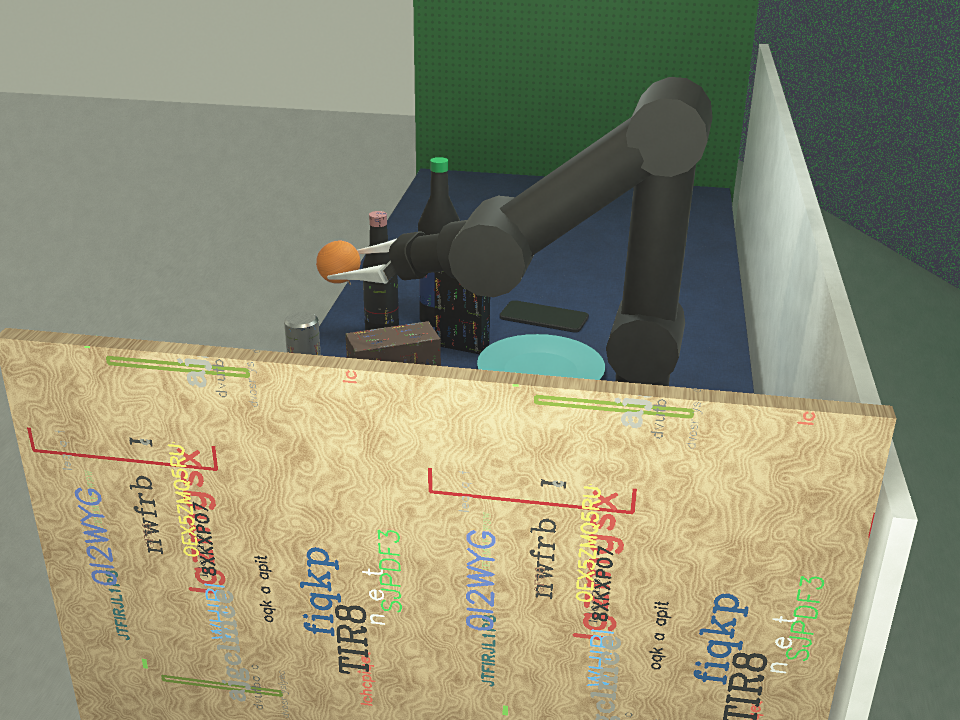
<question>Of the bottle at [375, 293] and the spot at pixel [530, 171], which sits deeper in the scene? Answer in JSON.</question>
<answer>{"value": "spot at pixel [530, 171]"}</answer>
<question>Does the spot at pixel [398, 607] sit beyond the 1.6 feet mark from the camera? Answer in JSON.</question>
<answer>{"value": true}</answer>
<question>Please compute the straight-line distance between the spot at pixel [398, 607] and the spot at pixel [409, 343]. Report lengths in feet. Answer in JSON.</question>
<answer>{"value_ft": 2.5}</answer>
